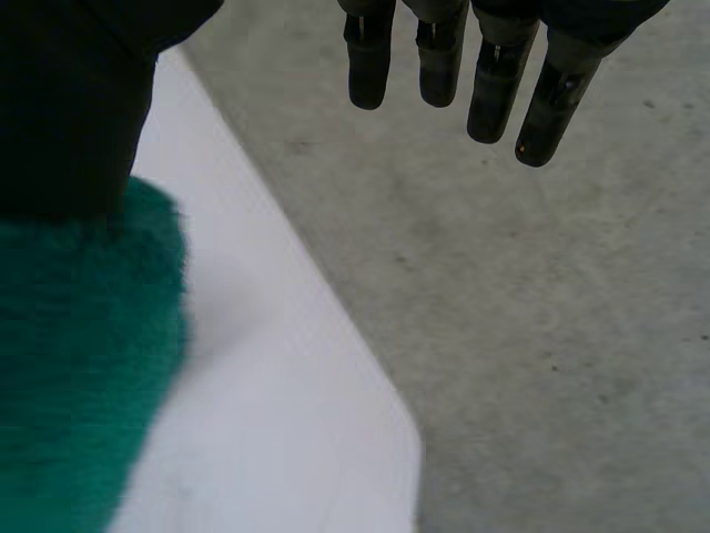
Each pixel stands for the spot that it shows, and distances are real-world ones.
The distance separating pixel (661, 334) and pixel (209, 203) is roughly 56.1 centimeters.
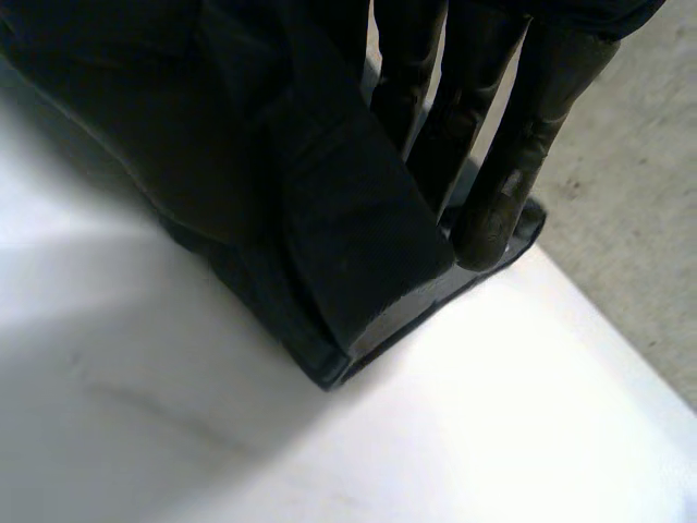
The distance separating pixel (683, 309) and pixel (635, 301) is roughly 4.3 centimeters.
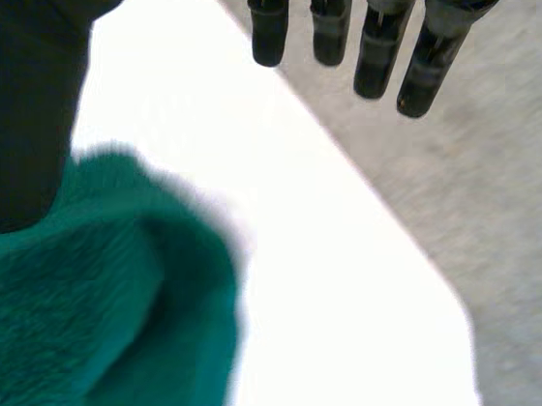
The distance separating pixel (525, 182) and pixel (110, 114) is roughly 51.5 centimeters.
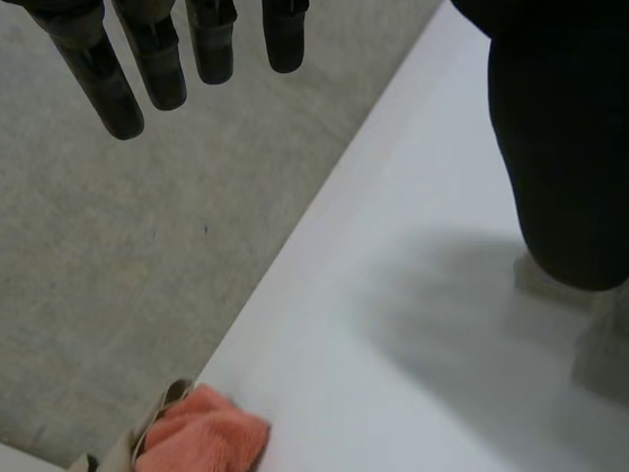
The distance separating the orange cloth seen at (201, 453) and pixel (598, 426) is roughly 23.4 centimeters.
